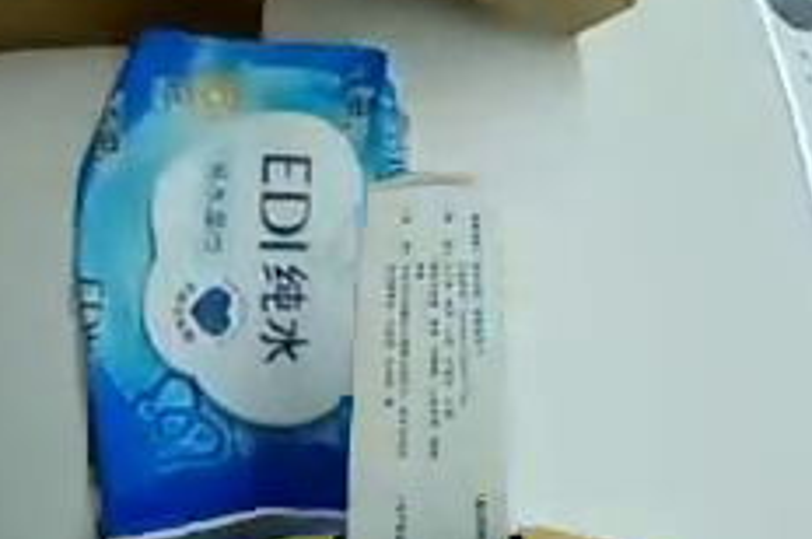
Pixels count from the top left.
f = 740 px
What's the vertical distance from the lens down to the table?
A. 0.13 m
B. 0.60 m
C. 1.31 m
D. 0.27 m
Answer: D.
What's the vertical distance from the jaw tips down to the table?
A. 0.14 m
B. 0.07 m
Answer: A.
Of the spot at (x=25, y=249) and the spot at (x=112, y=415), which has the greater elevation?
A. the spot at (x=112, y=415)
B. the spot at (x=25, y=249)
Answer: A.
